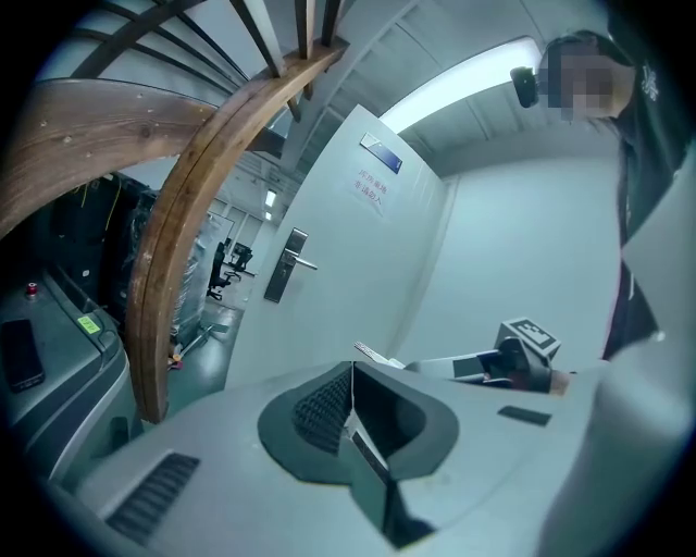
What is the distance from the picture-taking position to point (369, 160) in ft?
2.586

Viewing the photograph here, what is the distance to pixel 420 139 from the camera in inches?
47.92

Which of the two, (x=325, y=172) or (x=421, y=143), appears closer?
(x=325, y=172)

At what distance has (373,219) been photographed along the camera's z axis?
2.787 ft

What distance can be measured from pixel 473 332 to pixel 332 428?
2.970 ft

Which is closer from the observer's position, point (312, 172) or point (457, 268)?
point (312, 172)

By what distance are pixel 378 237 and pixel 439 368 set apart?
81.1 centimetres

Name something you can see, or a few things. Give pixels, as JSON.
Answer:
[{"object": "key", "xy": [370, 351]}]

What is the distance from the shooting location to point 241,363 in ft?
2.177

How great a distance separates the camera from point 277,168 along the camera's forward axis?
2361 millimetres

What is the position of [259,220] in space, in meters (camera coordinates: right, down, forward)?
(-2.631, -1.720, 4.250)

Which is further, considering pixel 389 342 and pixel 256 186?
pixel 256 186

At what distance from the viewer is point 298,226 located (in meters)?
0.697

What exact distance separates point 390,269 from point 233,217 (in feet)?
16.185

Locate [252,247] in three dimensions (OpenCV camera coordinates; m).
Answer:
(-2.792, -0.922, 4.260)

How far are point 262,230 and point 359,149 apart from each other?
451.6cm

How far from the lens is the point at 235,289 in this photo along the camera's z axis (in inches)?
148.77

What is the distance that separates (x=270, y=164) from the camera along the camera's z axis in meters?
2.312
